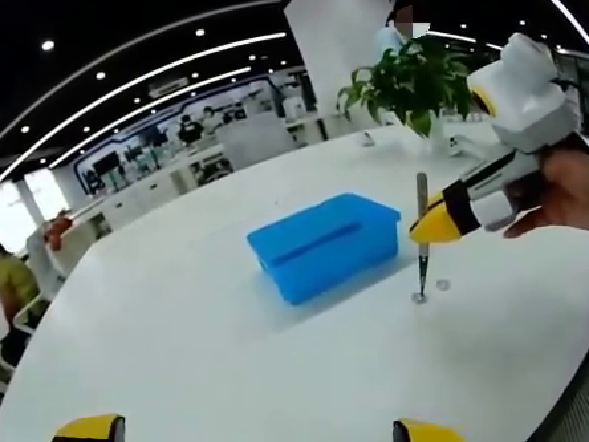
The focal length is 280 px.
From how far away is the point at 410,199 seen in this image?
472 millimetres

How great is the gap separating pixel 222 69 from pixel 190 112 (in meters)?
1.038

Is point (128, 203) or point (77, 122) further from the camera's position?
point (77, 122)

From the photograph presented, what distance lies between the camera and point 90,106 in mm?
3618

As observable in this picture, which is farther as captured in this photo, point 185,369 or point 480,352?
point 185,369

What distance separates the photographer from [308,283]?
11.53 inches

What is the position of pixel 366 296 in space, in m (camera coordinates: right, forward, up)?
(0.078, 0.284, -0.077)

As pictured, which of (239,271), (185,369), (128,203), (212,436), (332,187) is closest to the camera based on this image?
(212,436)

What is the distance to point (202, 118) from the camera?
4.788 metres

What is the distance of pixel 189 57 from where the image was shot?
3.943 metres

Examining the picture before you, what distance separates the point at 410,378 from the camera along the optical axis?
0.598 ft

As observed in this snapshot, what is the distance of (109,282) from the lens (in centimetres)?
52.4

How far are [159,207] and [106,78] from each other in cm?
400.4

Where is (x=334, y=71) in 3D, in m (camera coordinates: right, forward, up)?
(0.545, 3.173, 1.919)

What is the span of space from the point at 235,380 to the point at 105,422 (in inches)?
6.92

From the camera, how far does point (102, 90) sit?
3557 millimetres

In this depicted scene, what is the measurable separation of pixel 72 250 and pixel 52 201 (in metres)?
2.963

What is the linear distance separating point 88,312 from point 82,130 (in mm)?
5615

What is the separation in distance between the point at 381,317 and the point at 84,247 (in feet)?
11.115

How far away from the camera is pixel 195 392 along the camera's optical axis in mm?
217

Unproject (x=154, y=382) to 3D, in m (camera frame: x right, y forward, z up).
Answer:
(-0.149, 0.235, -0.168)

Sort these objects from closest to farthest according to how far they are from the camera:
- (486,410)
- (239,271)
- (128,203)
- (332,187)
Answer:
(486,410)
(239,271)
(332,187)
(128,203)

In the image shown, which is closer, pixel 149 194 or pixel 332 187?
pixel 332 187
